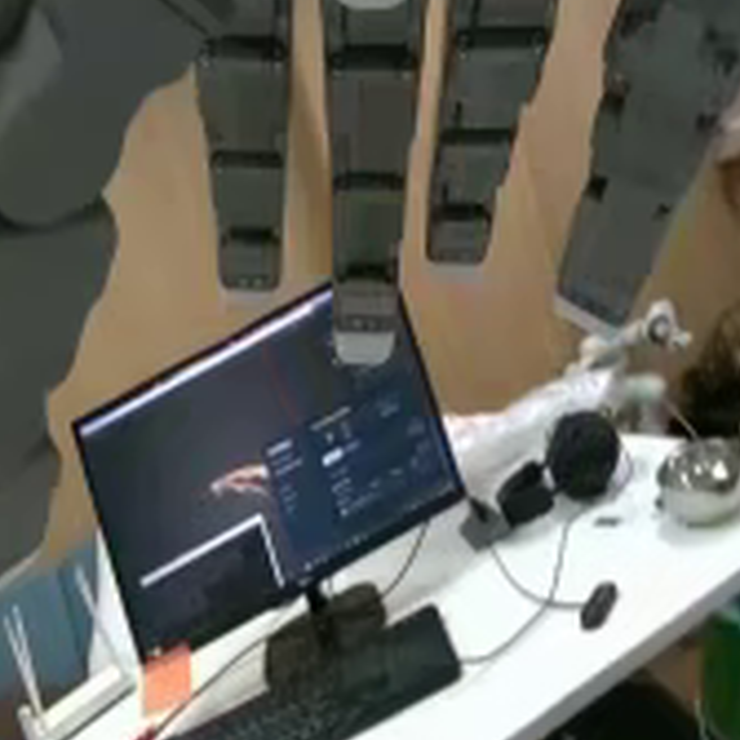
* **distance from camera to pixel (157, 356):** 2559 mm
* **distance pixel (325, 733) to the white desk seen at (480, 697):** 193 mm
* **monitor position in the image:** (237, 485)
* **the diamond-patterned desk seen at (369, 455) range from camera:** Diamond-patterned desk not visible
* **camera range to pixel (299, 241):** 2708 mm
